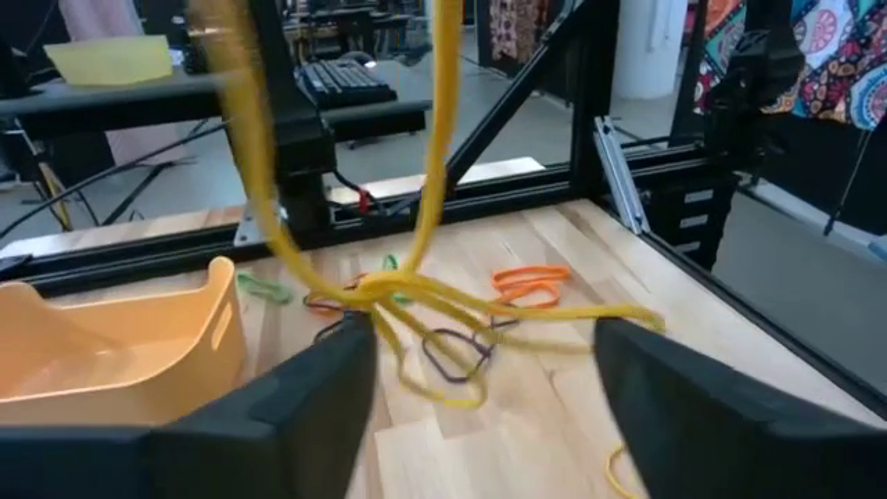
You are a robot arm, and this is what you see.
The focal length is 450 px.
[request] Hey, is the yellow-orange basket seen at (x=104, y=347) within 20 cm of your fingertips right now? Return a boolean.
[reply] False
